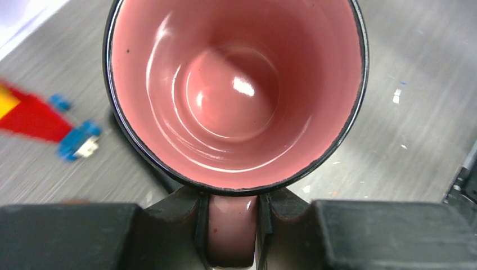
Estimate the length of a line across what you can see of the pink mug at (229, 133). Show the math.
True size: about 7.7 cm
Opposite edges: (125, 133), (347, 133)
Size in the image = 347 - 125 = 222 px
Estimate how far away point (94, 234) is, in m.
0.031
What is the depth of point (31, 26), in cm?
40.0
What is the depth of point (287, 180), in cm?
8.7
